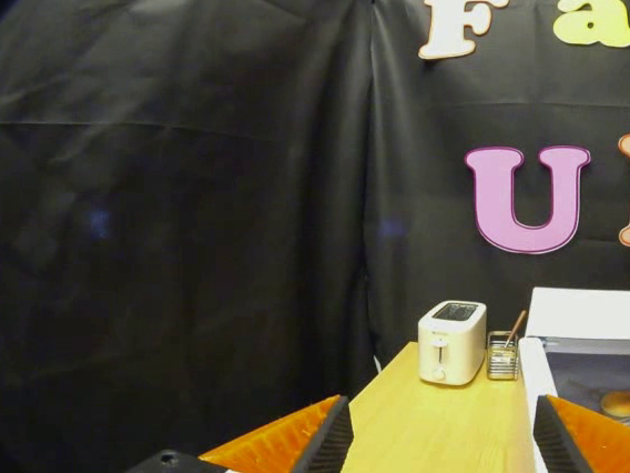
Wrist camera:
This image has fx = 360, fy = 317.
**What is the distance between the camera and the spot at (321, 146) (m)? Format: JSON**
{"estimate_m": 0.876}

**Depth reading at the spot at (188, 416) (m)? Format: JSON**
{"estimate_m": 0.571}

**Camera distance of the spot at (629, 29) (m)? Format: JSON**
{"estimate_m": 0.493}

